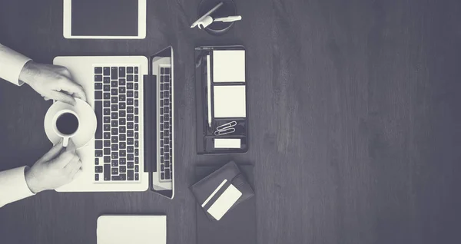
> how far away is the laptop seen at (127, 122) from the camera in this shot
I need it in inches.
approx. 53.5 inches
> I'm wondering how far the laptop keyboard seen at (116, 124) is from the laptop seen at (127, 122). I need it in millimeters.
approx. 27 millimeters
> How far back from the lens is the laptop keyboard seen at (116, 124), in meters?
approx. 1.361 meters
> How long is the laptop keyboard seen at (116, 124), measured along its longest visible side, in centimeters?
approx. 27.4 centimeters
